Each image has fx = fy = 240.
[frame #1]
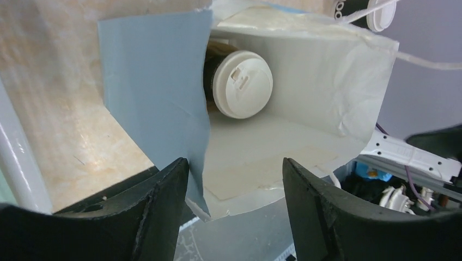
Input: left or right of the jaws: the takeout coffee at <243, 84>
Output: right
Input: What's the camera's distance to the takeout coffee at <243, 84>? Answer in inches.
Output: 11.8
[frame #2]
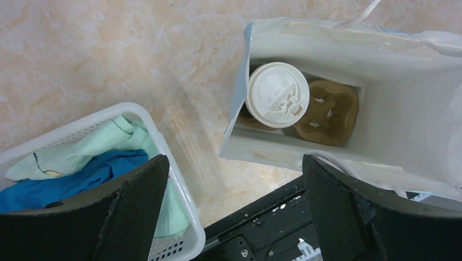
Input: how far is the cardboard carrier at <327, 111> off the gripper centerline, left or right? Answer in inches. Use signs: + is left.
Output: -6.8
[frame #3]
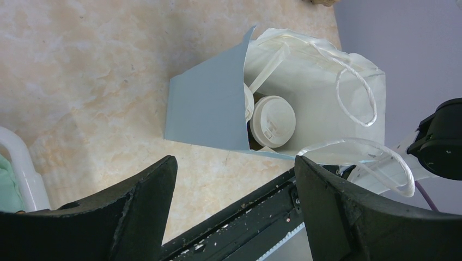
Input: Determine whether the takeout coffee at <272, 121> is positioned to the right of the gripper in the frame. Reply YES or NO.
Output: YES
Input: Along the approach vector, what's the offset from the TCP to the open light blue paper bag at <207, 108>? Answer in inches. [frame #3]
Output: 4.6
